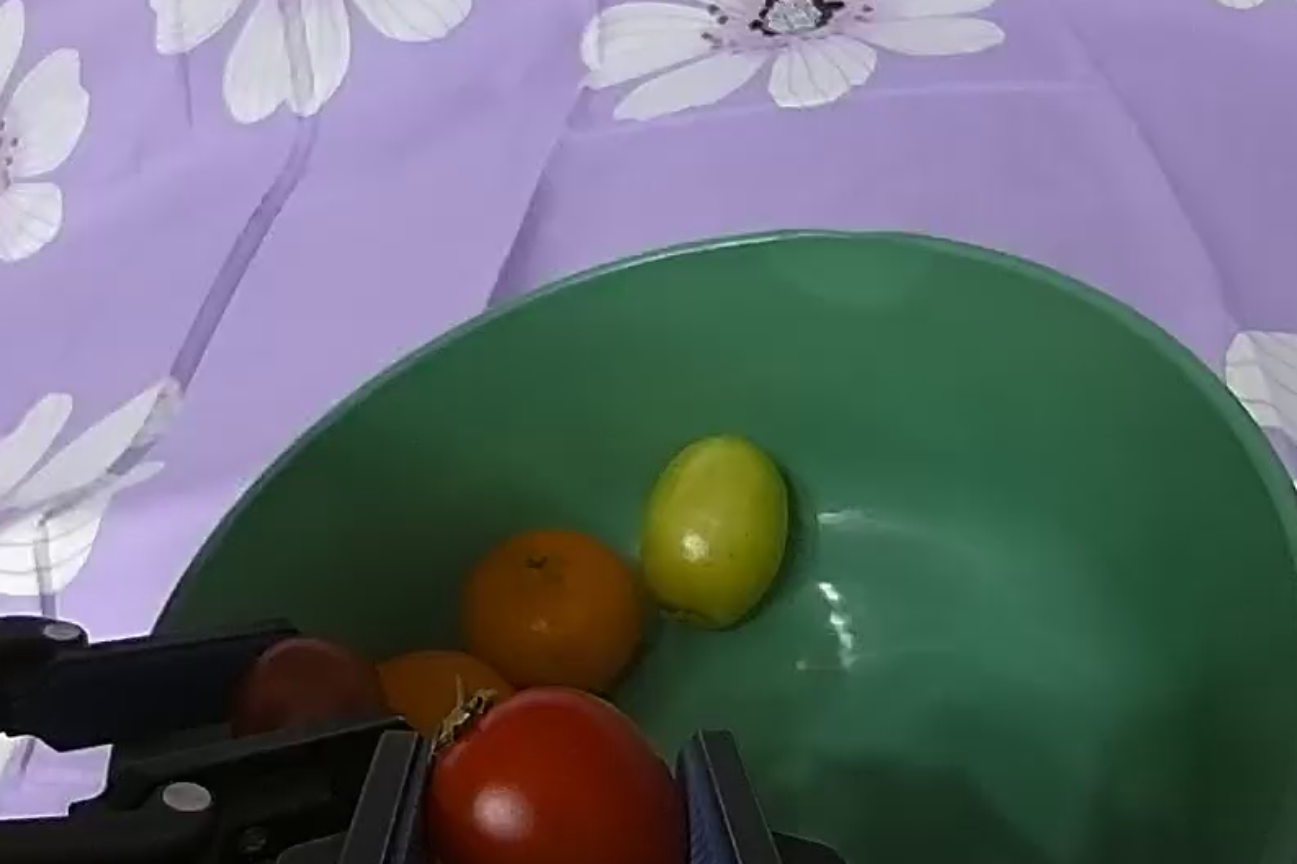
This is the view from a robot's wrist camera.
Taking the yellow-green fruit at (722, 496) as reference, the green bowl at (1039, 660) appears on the right side in the photo.
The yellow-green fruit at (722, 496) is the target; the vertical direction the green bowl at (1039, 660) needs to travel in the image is up.
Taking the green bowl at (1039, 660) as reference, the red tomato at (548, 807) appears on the left side in the photo.
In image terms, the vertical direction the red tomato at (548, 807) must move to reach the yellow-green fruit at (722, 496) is up.
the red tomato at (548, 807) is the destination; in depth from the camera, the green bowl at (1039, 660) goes closer
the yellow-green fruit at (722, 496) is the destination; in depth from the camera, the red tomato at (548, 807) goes farther
